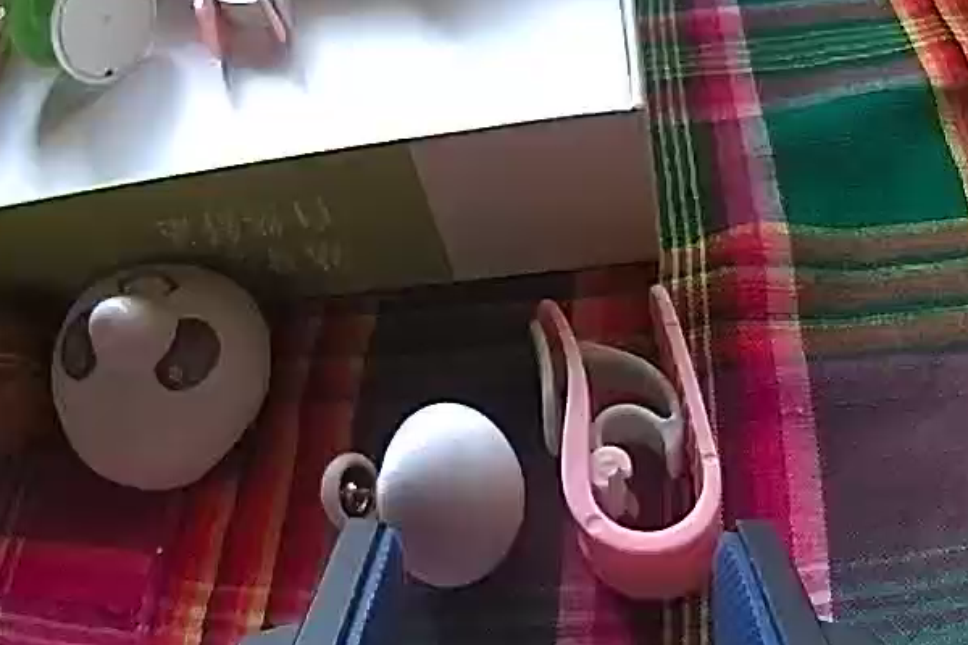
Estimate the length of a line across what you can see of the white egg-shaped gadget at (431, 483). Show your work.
True size: about 2.2 cm
Edges: (385, 451), (514, 542)
Size in pixels = sqrt((514 - 385)^2 + (542 - 451)^2) = 158 px
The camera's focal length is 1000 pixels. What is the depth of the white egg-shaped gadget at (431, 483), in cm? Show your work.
Distance = focal length * true size / size in pixels = 1000 * 2.2 / 158 = 13.9 cm
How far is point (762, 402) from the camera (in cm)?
15.6
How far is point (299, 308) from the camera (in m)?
0.18
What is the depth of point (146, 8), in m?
0.25
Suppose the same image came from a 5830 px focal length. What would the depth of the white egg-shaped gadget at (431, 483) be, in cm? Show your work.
Distance = focal length * true size / size in pixels = 5830 * 2.2 / 158 = 81.2 cm
